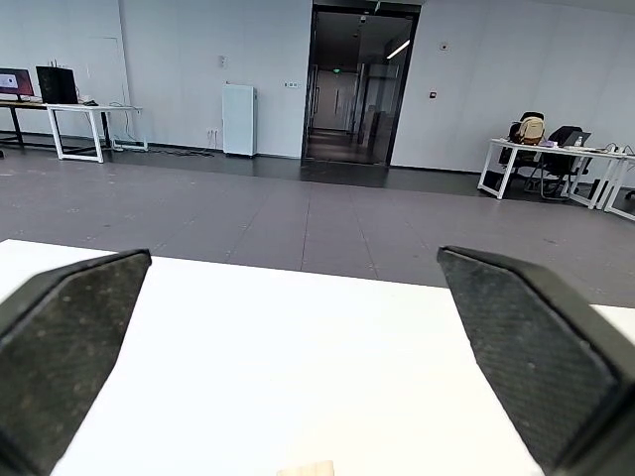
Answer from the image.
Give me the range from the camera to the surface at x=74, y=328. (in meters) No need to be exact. 0.07 meters.
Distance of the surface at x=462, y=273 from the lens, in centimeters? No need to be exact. Roughly 8 centimeters from the viewpoint.
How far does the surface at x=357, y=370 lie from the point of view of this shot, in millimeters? 278 millimeters or so.
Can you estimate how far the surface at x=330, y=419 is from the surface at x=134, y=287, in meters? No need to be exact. Best guess: 0.19 meters.
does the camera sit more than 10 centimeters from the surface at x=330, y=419 Yes
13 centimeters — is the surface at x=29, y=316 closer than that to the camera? Yes
